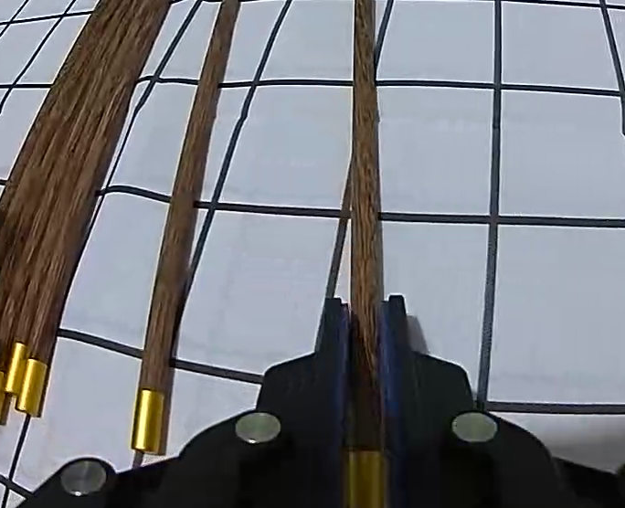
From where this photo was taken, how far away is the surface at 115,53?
8.0 in
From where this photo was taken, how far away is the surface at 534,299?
5.1 in
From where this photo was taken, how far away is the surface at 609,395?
4.5 in
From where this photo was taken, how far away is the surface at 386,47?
7.0 in
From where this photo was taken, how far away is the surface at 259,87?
7.1 in
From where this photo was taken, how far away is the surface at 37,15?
9.5 in
